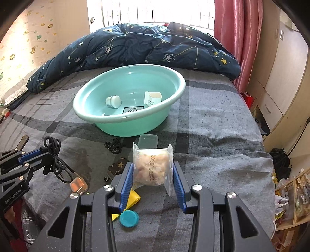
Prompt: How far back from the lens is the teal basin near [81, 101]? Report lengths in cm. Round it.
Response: Approx. 25 cm

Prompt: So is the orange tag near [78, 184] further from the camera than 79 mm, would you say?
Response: Yes

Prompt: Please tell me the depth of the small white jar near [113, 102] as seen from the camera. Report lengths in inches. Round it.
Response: Approx. 13 in

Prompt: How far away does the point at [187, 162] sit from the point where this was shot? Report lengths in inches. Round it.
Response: Approx. 9 in

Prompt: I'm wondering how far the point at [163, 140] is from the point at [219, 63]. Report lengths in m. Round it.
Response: Approx. 0.49 m

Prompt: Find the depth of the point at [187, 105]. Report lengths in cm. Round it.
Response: Approx. 33 cm

